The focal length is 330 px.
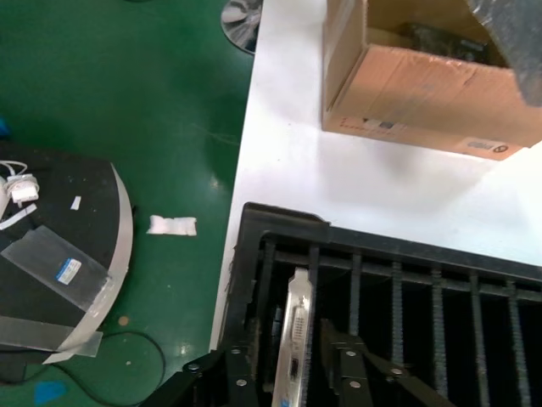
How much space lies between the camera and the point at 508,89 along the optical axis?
38.6 centimetres

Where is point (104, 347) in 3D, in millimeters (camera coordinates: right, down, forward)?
(-469, 405, 930)

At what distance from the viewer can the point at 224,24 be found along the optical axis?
1492mm

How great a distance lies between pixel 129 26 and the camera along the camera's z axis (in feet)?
4.477

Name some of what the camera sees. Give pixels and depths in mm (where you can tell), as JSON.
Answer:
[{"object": "bracket", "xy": [297, 335]}, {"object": "round dark platform", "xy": [51, 219], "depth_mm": 796}]

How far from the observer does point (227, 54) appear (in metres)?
1.405

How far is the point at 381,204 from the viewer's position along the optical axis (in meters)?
0.471

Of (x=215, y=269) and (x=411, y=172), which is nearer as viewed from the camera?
(x=411, y=172)

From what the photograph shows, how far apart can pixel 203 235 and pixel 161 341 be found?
34.1 centimetres

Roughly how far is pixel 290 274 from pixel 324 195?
0.191m

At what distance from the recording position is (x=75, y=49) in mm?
1278

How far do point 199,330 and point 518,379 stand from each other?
0.857 metres

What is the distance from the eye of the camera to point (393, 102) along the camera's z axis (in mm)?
425

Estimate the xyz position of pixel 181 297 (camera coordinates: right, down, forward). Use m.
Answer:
(-0.275, 0.289, 1.017)

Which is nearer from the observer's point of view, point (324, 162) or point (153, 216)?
point (324, 162)

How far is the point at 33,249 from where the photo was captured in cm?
76.3

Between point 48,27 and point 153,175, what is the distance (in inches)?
30.06

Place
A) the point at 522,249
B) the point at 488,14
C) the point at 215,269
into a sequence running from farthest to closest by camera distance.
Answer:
the point at 215,269 → the point at 522,249 → the point at 488,14
